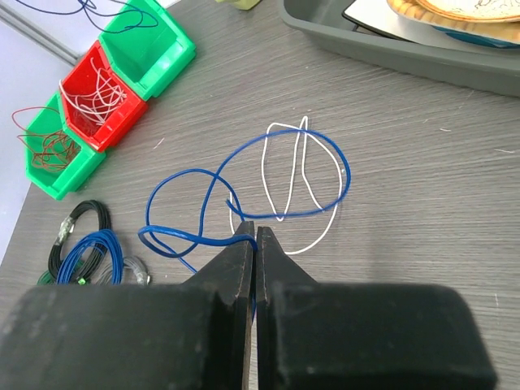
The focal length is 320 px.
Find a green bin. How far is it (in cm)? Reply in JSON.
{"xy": [147, 56], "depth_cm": 61.1}
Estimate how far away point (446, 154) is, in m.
0.270
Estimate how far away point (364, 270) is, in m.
0.275
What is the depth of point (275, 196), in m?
0.349
